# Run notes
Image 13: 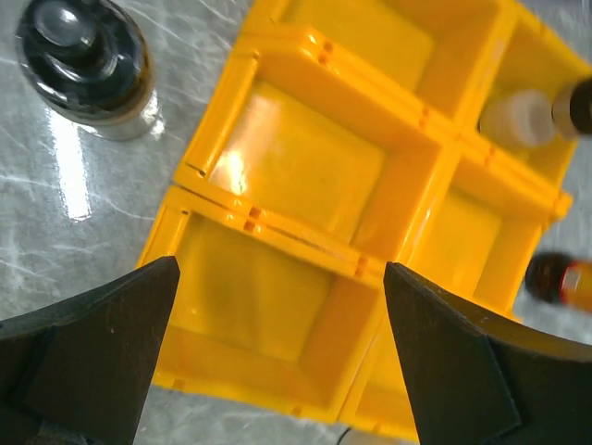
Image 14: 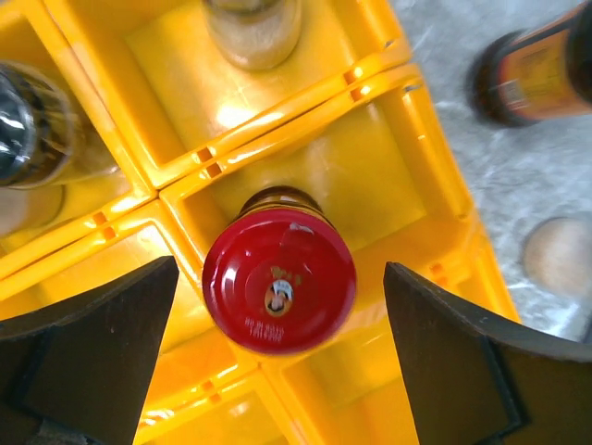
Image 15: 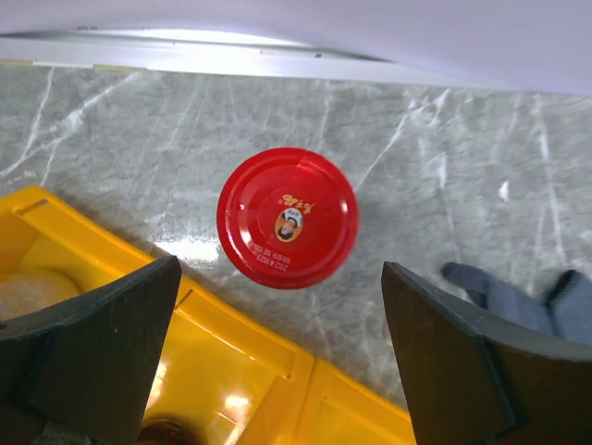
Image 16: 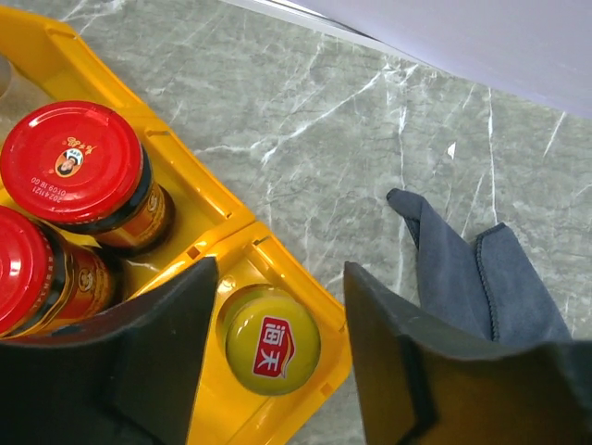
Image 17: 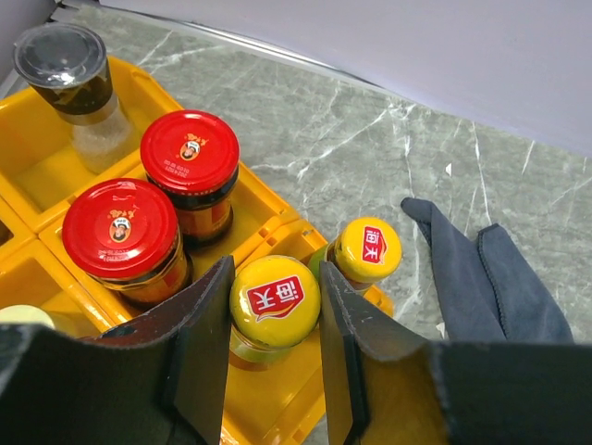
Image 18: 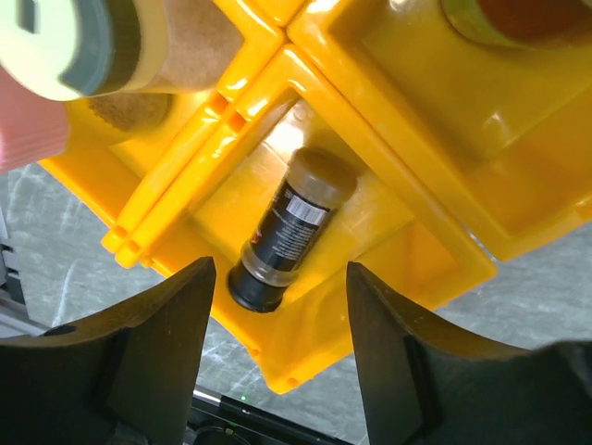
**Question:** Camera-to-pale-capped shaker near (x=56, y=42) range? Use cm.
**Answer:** About 10.8 centimeters.

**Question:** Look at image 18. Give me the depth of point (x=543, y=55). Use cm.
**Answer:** About 16.7 centimeters.

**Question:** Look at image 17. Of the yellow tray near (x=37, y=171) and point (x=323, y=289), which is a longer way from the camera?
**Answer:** The yellow tray near (x=37, y=171).

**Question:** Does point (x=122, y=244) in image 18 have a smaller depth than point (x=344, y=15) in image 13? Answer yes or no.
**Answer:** Yes.

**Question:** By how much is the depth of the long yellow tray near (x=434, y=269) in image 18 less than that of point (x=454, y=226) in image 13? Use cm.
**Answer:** 22.1 centimeters.

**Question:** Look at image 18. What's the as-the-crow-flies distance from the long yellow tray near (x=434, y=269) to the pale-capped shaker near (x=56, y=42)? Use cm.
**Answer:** About 16.1 centimeters.

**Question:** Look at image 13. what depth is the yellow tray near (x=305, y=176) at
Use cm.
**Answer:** About 32.4 centimeters.

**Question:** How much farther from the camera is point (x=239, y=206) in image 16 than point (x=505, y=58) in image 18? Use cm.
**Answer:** 12.0 centimeters.

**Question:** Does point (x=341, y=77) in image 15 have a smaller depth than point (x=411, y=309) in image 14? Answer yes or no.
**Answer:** No.

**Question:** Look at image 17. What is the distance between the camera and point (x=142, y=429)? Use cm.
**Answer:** About 6.0 centimeters.

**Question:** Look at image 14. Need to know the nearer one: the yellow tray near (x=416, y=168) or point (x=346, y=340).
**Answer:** The yellow tray near (x=416, y=168).

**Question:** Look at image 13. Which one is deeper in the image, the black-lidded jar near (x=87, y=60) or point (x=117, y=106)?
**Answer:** Point (x=117, y=106).

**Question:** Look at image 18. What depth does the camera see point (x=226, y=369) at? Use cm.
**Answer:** About 33.4 centimeters.

